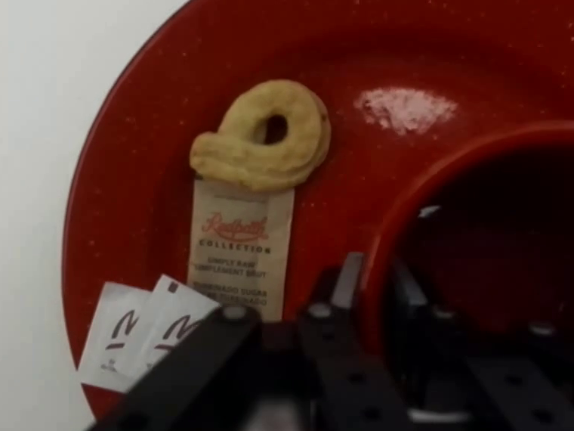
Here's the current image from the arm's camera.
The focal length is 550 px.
<question>Of the surface at x=424, y=298 and the surface at x=186, y=292, which has the smaller depth? Use a full sentence.</question>
<answer>Of the surface at x=424, y=298 and the surface at x=186, y=292, the one in front from the camera's view is the surface at x=424, y=298.</answer>
<question>Could you estimate how far the surface at x=70, y=119 is from the camera in mm? Use a full sentence.</question>
<answer>The distance between the lens and the surface at x=70, y=119 is 244mm.</answer>
<question>distance camera the surface at x=87, y=393
Give it in mm. Use a full sentence.</question>
<answer>The distance from the camera to the surface at x=87, y=393 comes out to 221mm.</answer>
